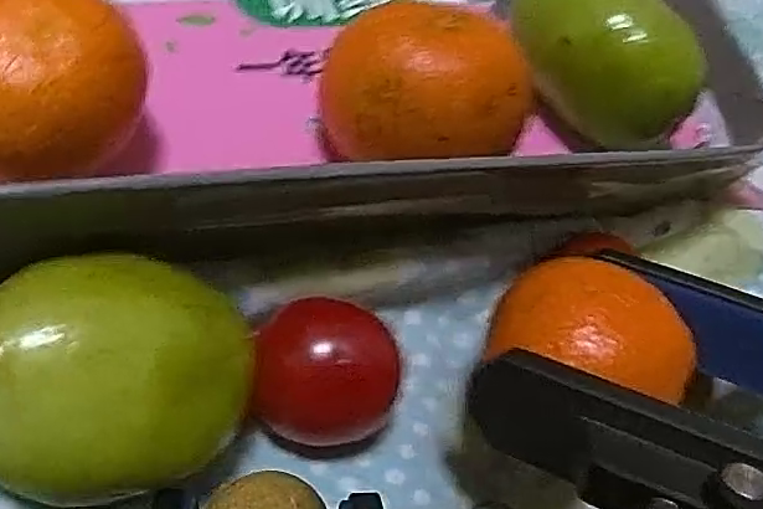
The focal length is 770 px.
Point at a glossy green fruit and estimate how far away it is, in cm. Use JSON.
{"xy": [93, 379], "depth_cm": 10.4}
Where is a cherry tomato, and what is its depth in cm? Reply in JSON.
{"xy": [328, 356], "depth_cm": 12.8}
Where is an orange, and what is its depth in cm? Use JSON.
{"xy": [39, 71], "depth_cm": 11.0}
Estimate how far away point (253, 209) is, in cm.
12.4
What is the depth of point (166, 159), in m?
0.14
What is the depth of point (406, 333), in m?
0.15
